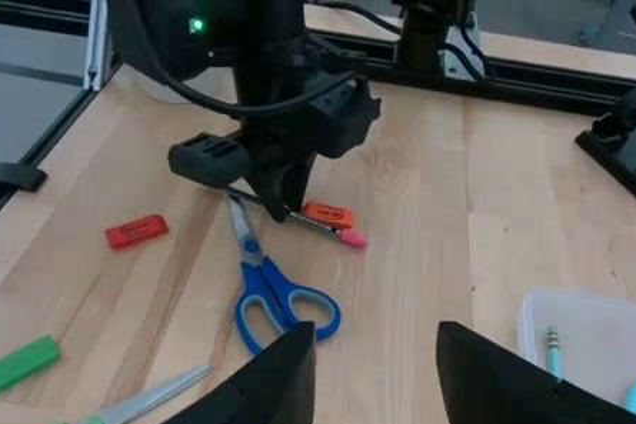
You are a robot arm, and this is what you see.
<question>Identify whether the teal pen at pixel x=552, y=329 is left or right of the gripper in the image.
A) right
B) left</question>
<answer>A) right</answer>
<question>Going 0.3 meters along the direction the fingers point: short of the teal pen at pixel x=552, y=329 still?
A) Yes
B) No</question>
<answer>B) No</answer>
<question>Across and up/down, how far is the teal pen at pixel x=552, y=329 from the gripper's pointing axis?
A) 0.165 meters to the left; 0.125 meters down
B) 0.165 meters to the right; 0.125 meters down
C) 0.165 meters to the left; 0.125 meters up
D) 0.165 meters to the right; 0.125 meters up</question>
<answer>B) 0.165 meters to the right; 0.125 meters down</answer>
